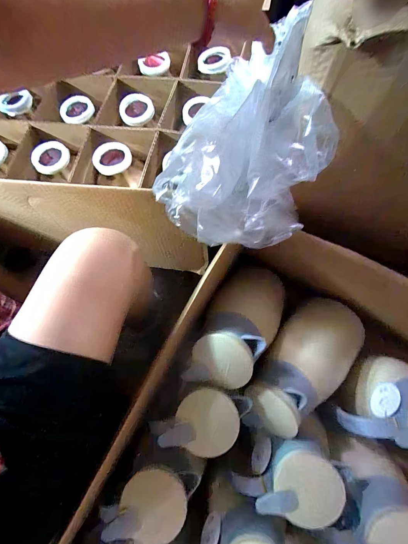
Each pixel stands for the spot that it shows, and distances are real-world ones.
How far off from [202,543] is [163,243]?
17.88 inches

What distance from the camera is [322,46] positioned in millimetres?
224

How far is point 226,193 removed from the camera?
0.292 meters

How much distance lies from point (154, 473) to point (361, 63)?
511mm

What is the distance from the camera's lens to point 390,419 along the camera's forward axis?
35.4 centimetres

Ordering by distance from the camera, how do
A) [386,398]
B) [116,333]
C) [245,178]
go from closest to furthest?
[245,178] → [116,333] → [386,398]

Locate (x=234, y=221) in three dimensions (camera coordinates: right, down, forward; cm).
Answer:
(3.7, -6.2, 31.5)

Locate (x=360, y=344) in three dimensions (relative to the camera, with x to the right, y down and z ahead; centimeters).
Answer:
(27.7, 12.8, 45.3)

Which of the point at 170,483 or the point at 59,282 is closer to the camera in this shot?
the point at 59,282

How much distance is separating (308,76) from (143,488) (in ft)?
1.720

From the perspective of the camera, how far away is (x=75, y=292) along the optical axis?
0.318 m

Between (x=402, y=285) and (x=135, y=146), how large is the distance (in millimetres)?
449

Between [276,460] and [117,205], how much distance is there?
1.402 ft

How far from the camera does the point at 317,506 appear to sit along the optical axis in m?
0.330

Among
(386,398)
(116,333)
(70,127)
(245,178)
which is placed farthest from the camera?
(70,127)

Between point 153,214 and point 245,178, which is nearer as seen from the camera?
point 245,178

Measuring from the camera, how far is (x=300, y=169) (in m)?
0.294

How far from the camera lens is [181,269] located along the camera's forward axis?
20.87 inches

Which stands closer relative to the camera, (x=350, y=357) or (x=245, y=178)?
(x=245, y=178)

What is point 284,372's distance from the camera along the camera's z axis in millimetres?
390

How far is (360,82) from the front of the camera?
0.754 ft

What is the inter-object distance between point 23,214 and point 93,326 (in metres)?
0.272

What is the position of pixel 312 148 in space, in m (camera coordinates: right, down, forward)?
(0.120, -0.137, 0.278)
